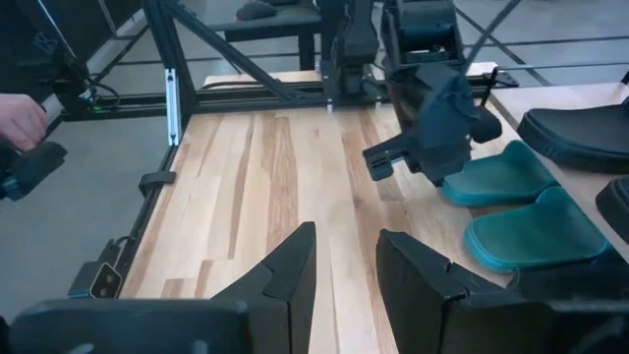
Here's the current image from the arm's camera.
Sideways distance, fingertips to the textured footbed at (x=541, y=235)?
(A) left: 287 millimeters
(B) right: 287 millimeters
B
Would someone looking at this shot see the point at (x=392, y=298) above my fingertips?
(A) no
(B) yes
A
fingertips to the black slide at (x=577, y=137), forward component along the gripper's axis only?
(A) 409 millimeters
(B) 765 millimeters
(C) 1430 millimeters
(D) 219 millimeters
D
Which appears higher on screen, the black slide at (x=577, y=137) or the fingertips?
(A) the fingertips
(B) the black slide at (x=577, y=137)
B
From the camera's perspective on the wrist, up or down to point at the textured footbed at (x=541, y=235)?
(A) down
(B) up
A
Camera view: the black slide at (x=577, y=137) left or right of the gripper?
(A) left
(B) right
B
